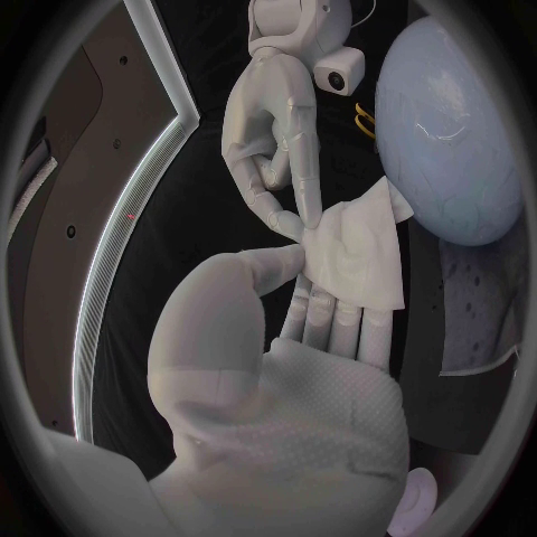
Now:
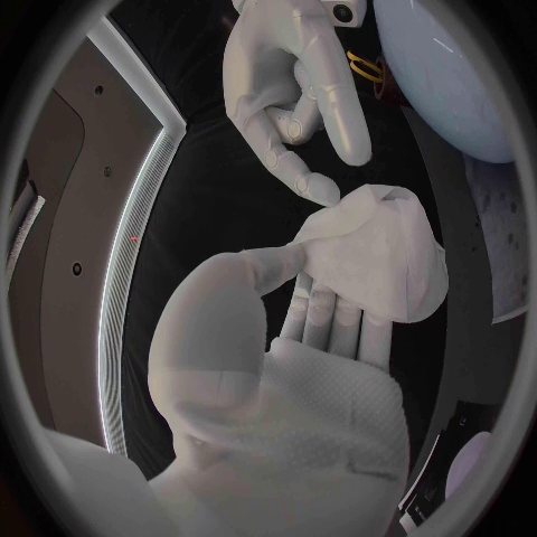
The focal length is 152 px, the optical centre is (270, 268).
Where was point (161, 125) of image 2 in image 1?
[176, 113]
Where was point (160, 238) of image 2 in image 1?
[157, 224]
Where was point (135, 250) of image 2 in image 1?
[130, 228]
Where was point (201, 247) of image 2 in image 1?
[195, 244]
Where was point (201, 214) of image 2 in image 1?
[200, 211]
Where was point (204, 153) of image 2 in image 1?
[212, 153]
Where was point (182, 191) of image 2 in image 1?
[185, 184]
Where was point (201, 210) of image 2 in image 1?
[201, 208]
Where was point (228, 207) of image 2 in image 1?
[226, 212]
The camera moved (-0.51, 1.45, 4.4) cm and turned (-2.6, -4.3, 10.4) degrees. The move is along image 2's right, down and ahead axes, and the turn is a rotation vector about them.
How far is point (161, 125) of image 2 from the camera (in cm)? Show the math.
Match in image 1: (176, 113)
Lens distortion: too large to triangulate
Estimated depth ≈ 90.0 cm
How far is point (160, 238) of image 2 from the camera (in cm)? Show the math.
Match in image 1: (157, 224)
Lens distortion: too large to triangulate
Estimated depth ≈ 87.6 cm
